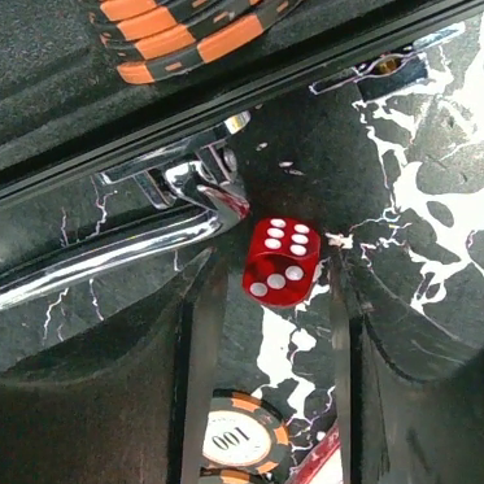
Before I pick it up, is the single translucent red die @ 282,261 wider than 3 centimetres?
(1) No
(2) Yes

1

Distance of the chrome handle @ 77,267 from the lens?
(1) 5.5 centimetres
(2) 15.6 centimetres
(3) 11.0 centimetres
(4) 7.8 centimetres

2

